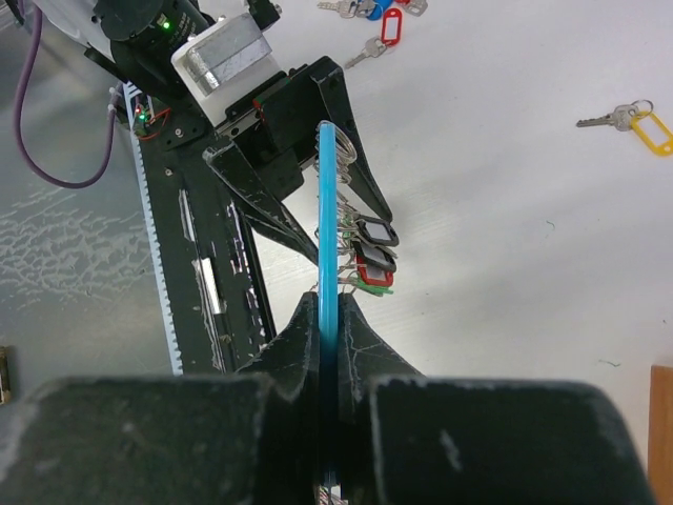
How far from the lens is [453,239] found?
42.1cm

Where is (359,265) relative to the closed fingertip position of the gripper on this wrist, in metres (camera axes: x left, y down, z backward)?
(-0.017, -0.009, -0.122)

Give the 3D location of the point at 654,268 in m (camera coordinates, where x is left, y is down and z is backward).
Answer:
(-0.287, 0.013, -0.366)

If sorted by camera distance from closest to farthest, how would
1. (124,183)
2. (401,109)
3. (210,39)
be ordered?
1. (210,39)
2. (401,109)
3. (124,183)

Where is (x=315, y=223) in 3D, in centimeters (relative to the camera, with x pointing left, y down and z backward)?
(2.3, -3.4, -46.8)

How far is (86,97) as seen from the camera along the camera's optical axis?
603 mm

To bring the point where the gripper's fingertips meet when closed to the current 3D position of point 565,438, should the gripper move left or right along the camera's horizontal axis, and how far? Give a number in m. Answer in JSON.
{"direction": "right", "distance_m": 0.020}

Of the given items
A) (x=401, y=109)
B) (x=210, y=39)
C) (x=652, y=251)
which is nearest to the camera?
(x=210, y=39)

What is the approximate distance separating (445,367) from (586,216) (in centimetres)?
19.9

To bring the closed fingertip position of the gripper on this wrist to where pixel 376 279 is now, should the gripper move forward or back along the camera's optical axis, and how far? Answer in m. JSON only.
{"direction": "forward", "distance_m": 0.131}

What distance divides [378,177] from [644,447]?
34.9cm

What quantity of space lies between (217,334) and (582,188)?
0.417 metres

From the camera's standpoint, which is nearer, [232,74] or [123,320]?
[232,74]

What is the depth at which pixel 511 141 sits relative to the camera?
42.0 centimetres

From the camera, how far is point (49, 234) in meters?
0.580

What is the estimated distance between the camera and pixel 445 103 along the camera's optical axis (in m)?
0.446

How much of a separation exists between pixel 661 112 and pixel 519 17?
6.75 inches

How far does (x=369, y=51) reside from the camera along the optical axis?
48.1cm

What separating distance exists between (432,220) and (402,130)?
0.108m

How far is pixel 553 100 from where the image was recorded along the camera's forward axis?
16.29 inches

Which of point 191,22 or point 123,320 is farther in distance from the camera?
point 123,320

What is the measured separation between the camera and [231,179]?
0.264 meters

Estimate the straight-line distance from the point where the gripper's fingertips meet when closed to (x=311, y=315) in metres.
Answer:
0.033

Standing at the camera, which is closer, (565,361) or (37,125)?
(565,361)

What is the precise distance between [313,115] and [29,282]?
523 millimetres

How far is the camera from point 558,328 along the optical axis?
381 mm

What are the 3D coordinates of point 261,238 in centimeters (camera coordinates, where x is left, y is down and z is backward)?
(8.8, -1.8, -48.5)
